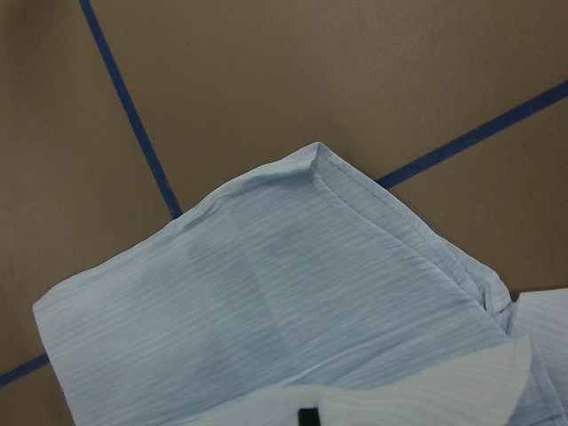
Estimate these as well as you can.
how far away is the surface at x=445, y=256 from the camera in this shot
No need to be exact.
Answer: 286 mm
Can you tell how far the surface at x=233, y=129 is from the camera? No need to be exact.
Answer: 338 mm
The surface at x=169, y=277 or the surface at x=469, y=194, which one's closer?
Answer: the surface at x=469, y=194
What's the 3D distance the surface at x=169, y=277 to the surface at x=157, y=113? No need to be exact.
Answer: 142 mm
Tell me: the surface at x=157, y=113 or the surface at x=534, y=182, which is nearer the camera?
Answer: the surface at x=534, y=182
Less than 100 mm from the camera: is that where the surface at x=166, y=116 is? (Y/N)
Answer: N
